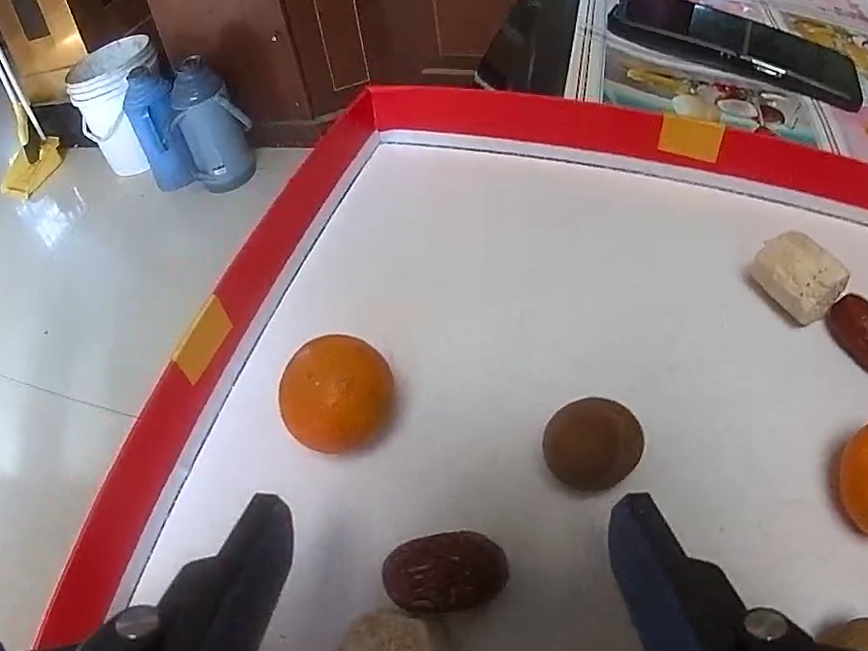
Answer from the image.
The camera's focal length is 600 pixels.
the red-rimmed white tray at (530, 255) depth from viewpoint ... 20.4 centimetres.
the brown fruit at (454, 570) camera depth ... 12.6 centimetres.
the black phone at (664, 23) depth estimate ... 32.1 centimetres.
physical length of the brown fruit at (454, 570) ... 2.9 centimetres.
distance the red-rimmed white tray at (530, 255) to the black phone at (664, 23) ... 23.6 centimetres.
